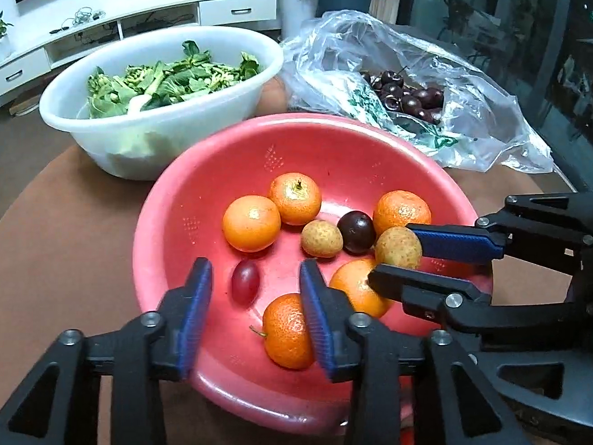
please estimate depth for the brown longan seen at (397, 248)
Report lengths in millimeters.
142 mm
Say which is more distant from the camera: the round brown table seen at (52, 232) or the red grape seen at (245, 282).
the round brown table
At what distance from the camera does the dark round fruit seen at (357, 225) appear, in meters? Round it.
0.19 m
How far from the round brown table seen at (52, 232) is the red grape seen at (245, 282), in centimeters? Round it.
20 cm
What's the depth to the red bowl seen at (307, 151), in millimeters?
222 mm
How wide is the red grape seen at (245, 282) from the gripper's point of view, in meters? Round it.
0.02 m
